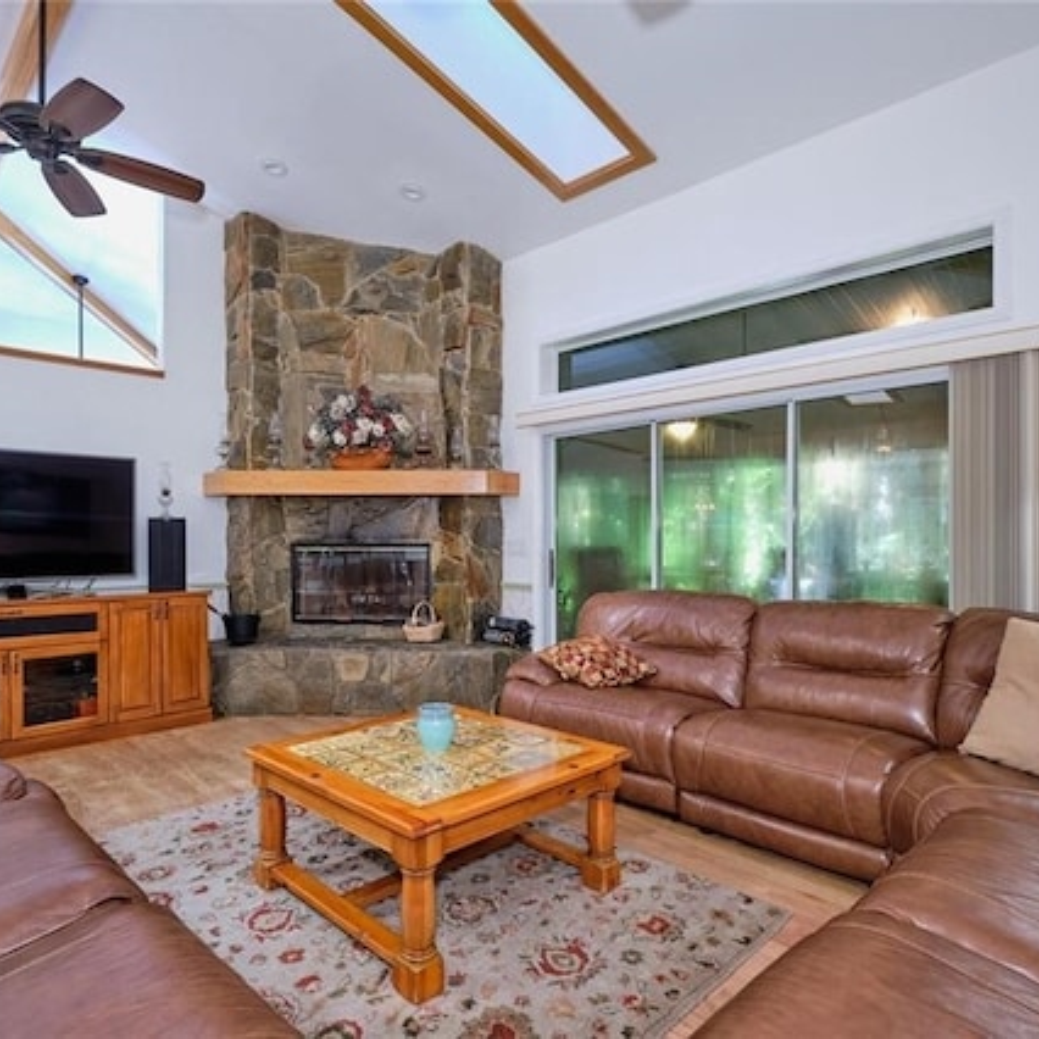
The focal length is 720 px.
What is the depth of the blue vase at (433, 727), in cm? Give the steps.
Endpoints: (436, 701), (436, 753)
Physical span ≈ 17.2 cm
Span in the image = 753 − 701 = 52 px
Depth = focal length × physical span / span in the image = 720 × 17.2 / 52 = 238.2 cm
